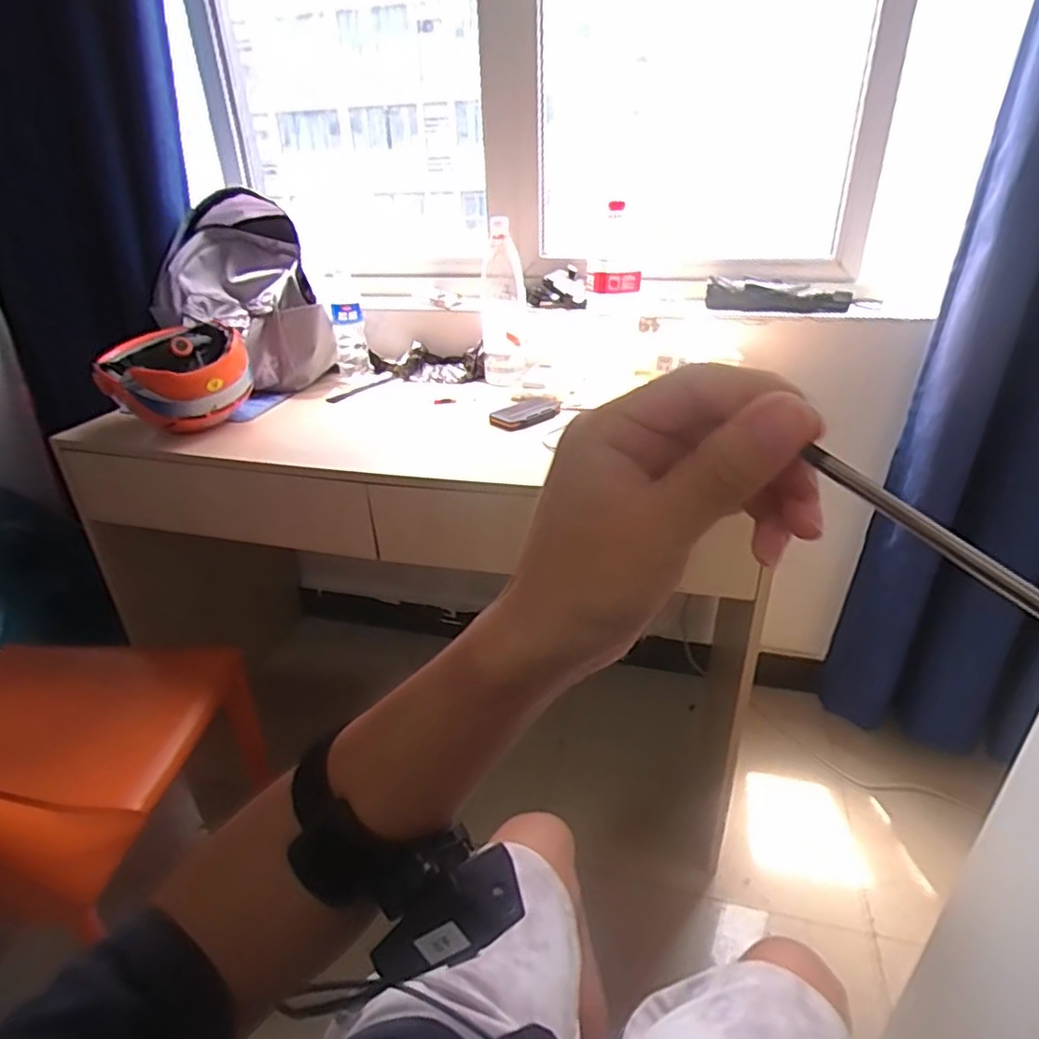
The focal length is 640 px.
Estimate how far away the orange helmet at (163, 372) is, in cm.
115.4
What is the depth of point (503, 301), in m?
1.25
